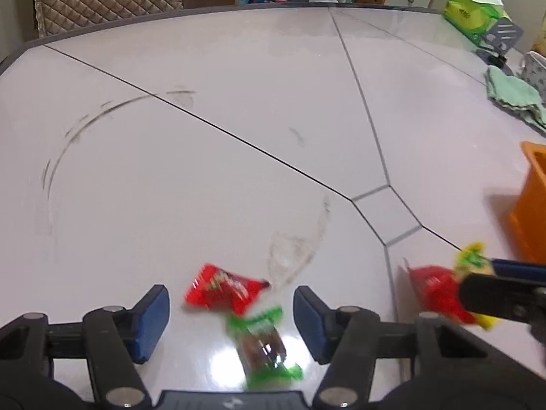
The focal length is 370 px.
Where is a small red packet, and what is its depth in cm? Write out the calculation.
Location: (216, 288)
Edge pixels: (221, 309), (232, 273)
Size in pixels = √((232 - 221)² + (309 - 273)²) = 38 px
Actual size ≈ 2.1 cm
Distance from the camera = focal length × actual size / size in pixels = 370 × 2.1 / 38 = 20.4 cm
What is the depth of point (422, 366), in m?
0.064
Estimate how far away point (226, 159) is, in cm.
28.3
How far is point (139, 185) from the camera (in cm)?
25.9
